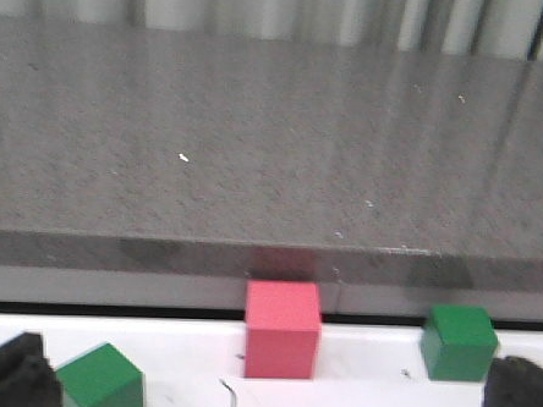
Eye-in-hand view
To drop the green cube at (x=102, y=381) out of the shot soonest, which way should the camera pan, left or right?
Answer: right
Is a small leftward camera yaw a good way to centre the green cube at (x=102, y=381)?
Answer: yes
